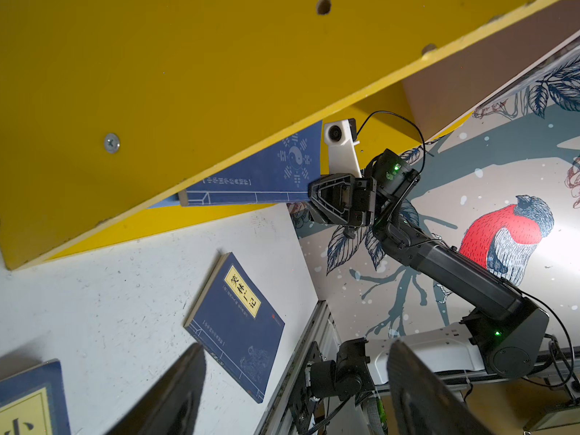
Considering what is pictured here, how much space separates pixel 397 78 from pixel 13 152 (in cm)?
24.4

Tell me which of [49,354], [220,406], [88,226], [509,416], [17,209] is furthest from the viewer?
[509,416]

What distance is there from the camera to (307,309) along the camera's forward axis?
0.69 metres

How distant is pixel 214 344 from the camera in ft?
1.11

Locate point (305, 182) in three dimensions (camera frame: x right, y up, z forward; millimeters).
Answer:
(19, 38, 282)

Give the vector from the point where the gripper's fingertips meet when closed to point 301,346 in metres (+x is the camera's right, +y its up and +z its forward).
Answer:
(0.027, -0.234, 0.489)

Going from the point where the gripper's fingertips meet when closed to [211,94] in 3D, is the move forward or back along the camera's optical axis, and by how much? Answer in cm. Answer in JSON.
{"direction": "forward", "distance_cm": 2.3}

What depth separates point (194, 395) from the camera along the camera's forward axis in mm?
86

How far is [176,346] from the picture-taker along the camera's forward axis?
11.71 inches

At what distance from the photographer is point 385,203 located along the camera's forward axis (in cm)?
40.3

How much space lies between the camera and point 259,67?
109mm

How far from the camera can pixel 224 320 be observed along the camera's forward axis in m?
0.37

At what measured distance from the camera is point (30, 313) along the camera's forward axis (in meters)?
0.20

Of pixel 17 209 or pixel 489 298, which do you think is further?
pixel 489 298

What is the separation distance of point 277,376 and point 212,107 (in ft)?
1.56

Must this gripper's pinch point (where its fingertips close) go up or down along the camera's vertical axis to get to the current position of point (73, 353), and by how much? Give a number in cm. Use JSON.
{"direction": "down", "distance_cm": 5.7}

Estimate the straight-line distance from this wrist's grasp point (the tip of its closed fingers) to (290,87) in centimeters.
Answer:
10.2

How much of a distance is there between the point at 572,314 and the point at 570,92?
1.718 feet

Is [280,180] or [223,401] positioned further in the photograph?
[223,401]

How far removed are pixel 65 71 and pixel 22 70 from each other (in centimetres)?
4.0

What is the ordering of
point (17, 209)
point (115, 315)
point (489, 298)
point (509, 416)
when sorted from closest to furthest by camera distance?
1. point (17, 209)
2. point (115, 315)
3. point (489, 298)
4. point (509, 416)

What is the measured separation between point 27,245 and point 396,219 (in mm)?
425

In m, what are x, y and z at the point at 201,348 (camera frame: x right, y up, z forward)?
(-0.033, -0.045, 0.093)

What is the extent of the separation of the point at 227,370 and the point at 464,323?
42.4cm

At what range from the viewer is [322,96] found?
102 mm

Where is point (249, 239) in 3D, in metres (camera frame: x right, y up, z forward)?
(-0.084, -0.043, 0.525)

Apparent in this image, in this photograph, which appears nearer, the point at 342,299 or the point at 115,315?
the point at 115,315
